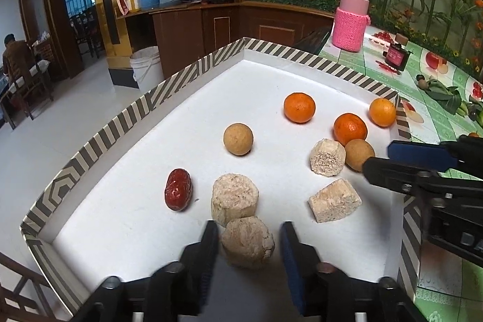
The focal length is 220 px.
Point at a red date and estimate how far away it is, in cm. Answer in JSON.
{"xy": [178, 192], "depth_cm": 12.5}
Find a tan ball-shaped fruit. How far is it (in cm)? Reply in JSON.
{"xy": [238, 135], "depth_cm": 15.5}
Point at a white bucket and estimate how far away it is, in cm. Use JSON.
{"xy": [145, 62], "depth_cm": 138.7}
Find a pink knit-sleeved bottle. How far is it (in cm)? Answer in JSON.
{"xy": [351, 16], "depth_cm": 34.0}
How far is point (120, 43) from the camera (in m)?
1.385
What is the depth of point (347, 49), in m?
0.408
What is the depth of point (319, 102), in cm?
22.8
